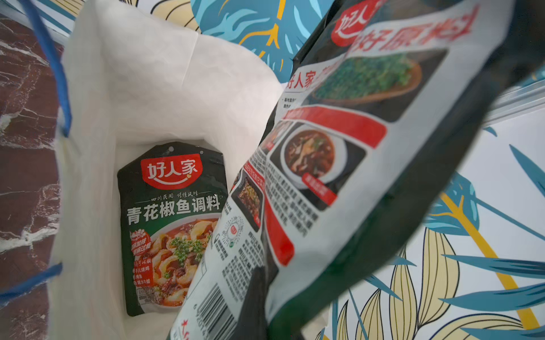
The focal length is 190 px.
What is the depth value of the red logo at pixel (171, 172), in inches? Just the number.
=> 12.8
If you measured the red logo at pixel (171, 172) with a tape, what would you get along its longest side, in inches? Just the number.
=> 3.9
